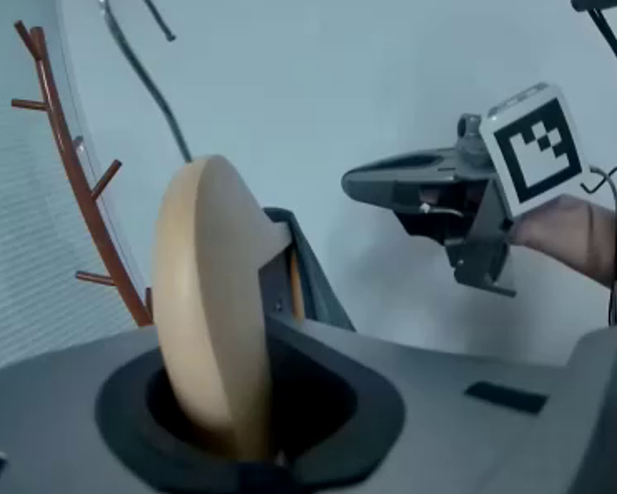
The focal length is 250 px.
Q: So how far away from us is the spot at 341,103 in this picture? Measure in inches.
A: about 16.2 inches
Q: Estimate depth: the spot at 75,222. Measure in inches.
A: about 20.9 inches
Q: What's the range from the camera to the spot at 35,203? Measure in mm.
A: about 417 millimetres
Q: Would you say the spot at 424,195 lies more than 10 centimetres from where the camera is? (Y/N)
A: Y
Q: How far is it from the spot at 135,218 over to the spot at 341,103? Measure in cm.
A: about 64.8 centimetres
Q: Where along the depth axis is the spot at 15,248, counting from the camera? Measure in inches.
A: about 14.7 inches
